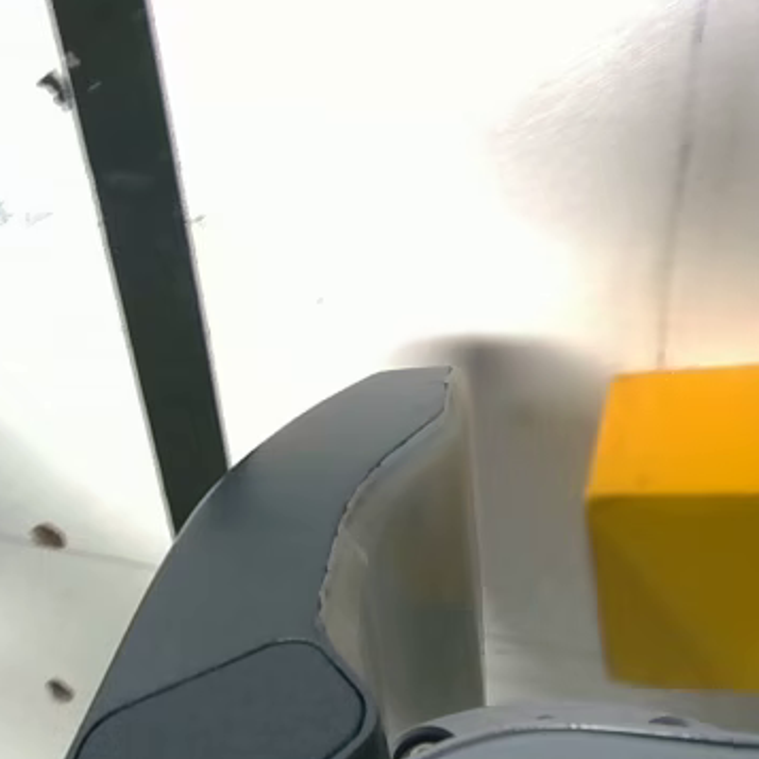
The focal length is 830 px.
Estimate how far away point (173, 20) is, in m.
0.14
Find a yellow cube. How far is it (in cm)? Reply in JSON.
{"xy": [730, 577], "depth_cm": 12.3}
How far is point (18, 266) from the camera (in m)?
0.18
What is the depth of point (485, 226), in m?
0.15
